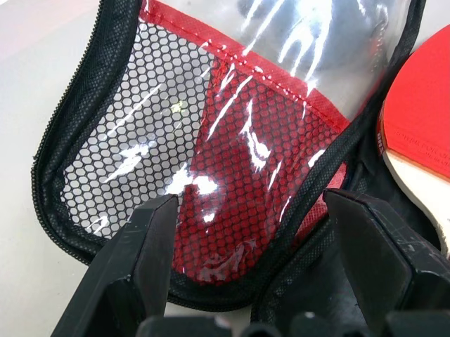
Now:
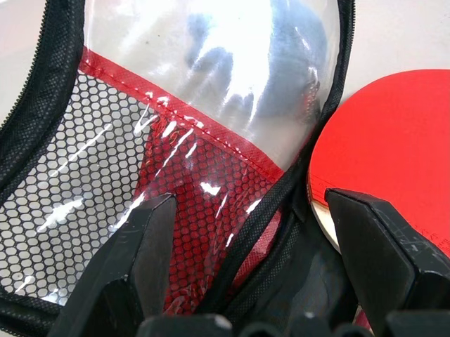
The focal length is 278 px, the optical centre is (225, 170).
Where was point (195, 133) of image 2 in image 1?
[256, 79]
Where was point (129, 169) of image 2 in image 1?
[190, 118]
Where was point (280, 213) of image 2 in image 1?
[345, 165]
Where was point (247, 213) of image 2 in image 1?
[310, 164]
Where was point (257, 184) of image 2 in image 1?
[321, 133]
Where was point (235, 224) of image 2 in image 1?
[298, 176]
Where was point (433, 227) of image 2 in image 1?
out of view
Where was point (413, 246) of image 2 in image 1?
on the gripper
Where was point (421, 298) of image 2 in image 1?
on the gripper
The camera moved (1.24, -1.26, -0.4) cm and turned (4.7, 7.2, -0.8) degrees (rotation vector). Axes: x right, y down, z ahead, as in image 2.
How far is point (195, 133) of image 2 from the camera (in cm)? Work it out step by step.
In image 1: (256, 79)
Lens distortion: small
Corrected for the turn = (256, 79) rotated by (-4.7, -7.2, 0.8) degrees = (222, 104)
Parallax in y = 104 − 133 = -29 px
Pixels from centre = 104 − 170 = -66 px
Depth = (focal length × move down − pixels from centre × move ahead) ÷ parallax = (278 × (-1.26) − (-66) × (-0.4)) ÷ (-29) = (-350.28 − 26.4) ÷ (-29) = -376.68 ÷ (-29) = 13.0 cm
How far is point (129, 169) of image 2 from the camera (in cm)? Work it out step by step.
In image 1: (190, 118)
Lens distortion: small
Corrected for the turn = (190, 118) rotated by (-4.7, -7.2, 0.8) degrees = (155, 140)
Parallax in y = 140 − 169 = -29 px
Pixels from centre = 140 − 170 = -30 px
Depth = (focal length × move down − pixels from centre × move ahead) ÷ parallax = (278 × (-1.26) − (-30) × (-0.4)) ÷ (-29) = (-350.28 − 12) ÷ (-29) = -362.28 ÷ (-29) = 12.5 cm
